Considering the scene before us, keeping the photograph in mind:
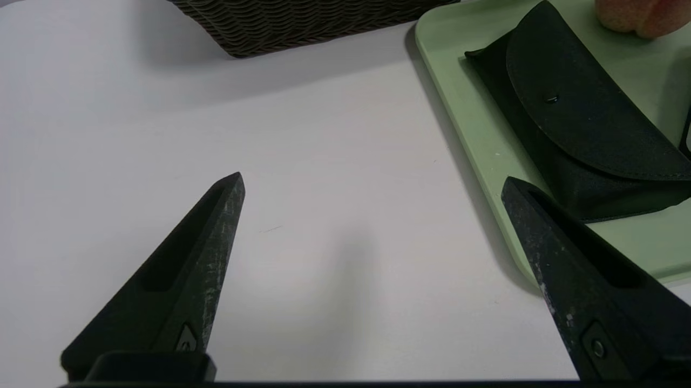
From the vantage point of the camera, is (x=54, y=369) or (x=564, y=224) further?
(x=54, y=369)

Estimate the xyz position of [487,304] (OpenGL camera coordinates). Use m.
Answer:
(0.087, -0.066, -0.211)

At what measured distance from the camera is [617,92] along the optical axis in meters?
0.228

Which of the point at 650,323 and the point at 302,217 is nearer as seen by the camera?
the point at 650,323

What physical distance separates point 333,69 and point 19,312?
29.1cm

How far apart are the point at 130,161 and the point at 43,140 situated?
0.089 m

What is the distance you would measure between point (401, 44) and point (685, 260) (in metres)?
0.261

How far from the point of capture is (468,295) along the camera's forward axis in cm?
21.5

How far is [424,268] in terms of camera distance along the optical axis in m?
0.224

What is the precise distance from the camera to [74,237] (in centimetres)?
25.1

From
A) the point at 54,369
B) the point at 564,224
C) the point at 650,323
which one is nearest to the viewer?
the point at 650,323

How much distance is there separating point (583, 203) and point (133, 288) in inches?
9.64

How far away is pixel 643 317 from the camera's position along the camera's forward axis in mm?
66

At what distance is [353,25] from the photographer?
1.033ft

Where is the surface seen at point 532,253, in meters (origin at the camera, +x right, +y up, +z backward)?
(0.056, -0.017, -0.103)

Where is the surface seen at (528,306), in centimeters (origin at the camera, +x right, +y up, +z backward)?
(11.1, -6.7, -20.9)

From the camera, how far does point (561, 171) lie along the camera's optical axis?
0.734 feet

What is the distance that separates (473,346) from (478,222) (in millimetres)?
79

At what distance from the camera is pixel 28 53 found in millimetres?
347

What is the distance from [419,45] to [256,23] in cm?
13.8

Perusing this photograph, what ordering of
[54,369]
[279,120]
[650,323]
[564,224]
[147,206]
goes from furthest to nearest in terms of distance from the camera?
[279,120]
[147,206]
[54,369]
[564,224]
[650,323]

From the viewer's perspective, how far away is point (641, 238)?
0.726 feet
